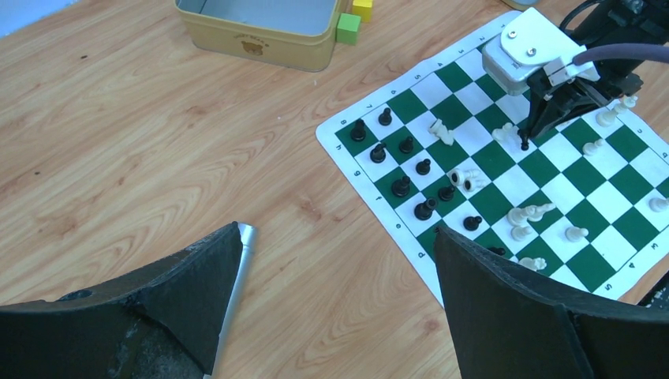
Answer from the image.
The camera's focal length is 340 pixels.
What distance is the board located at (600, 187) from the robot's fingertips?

About 37.5 centimeters.

